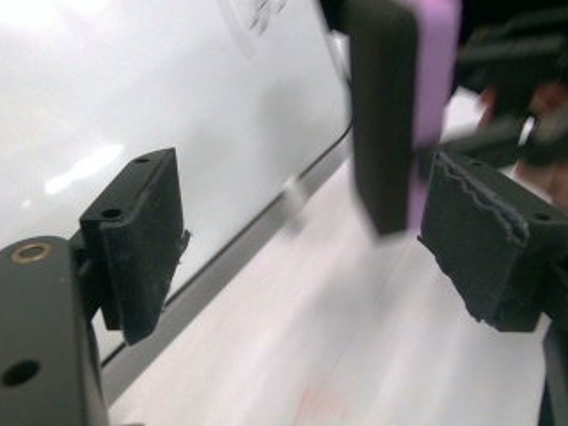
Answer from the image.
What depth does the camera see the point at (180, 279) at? 20.4 centimeters.
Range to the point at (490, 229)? 8.4 centimeters.
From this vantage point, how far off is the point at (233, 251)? 26.0 centimeters.
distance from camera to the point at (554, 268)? 7.5 centimeters.
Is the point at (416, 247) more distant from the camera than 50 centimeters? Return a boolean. False
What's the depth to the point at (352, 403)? 21.1 centimeters.
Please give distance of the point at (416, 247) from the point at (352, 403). 13.0 centimeters.
